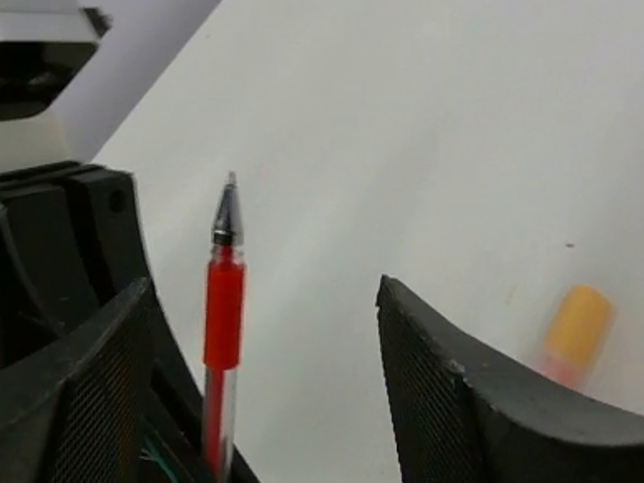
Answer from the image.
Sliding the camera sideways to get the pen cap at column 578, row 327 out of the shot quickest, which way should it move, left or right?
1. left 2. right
1. left
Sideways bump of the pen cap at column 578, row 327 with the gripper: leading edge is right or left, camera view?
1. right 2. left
1. right
